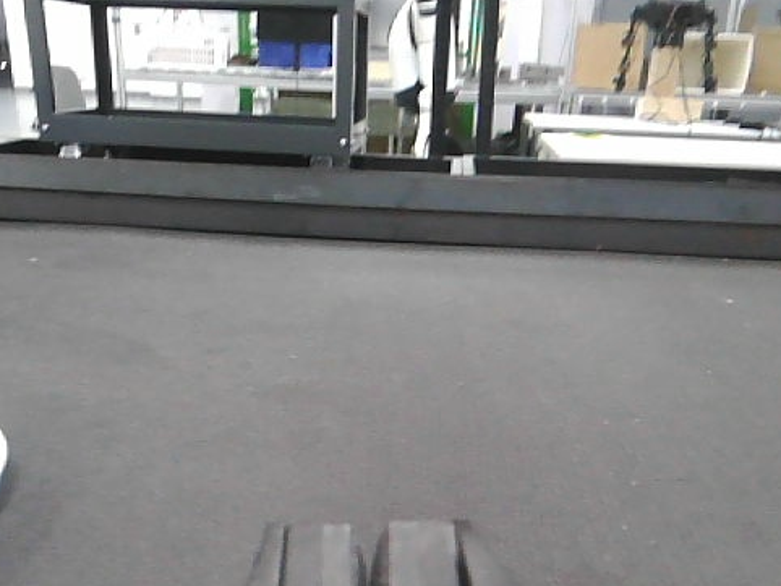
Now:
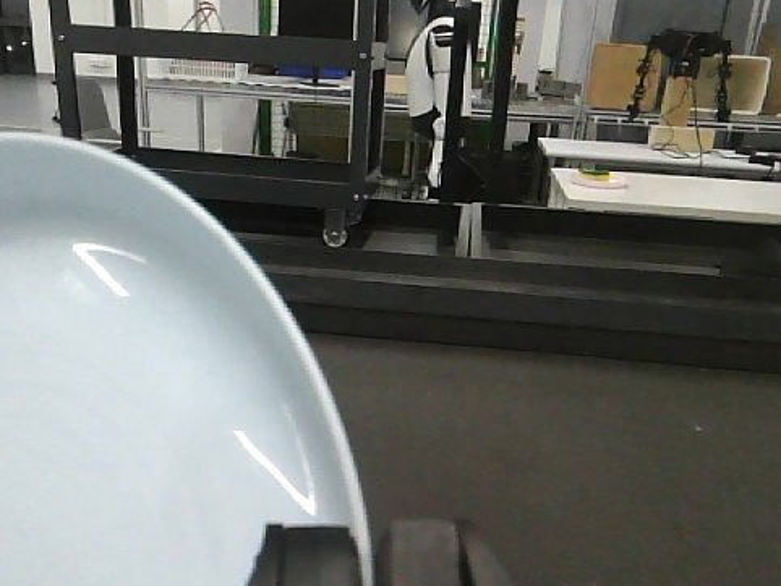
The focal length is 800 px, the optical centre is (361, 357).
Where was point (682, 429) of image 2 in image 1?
[713, 302]
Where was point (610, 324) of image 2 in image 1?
[624, 214]
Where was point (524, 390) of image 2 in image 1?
[536, 276]
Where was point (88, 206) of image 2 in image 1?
out of view
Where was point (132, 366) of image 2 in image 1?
out of view
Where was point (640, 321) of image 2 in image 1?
[657, 209]
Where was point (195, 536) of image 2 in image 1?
out of view
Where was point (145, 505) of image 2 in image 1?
out of view
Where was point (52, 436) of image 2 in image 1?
out of view
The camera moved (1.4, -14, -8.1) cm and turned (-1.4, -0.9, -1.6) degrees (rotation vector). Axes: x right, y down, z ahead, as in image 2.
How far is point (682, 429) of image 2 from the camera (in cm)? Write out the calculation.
Match in image 1: (713, 302)
Lens distortion: small
Corrected for the turn = (713, 302) rotated by (1.4, 0.9, 1.6) degrees = (730, 292)
Disparity in y = 292 − 429 = -137 px
Pixels from centre = 292 − 357 = -65 px
Depth = (focal length × move down − pixels from centre × move ahead) / disparity = (800 × (-14) − (-65) × (-8.1)) / (-137) = (-11200 − 526.5) / (-137) = -11726.5 / (-137) = 85.6 cm
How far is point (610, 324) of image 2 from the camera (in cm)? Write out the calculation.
Match in image 1: (624, 214)
Lens distortion: small
Corrected for the turn = (624, 214) rotated by (1.4, 0.9, 1.6) degrees = (643, 201)
Disparity in y = 201 − 324 = -123 px
Pixels from centre = 201 − 357 = -156 px
Depth = (focal length × move down − pixels from centre × move ahead) / disparity = (800 × (-14) − (-156) × (-8.1)) / (-123) = (-11200 − 1263.6) / (-123) = -12463.6 / (-123) = 101.3 cm
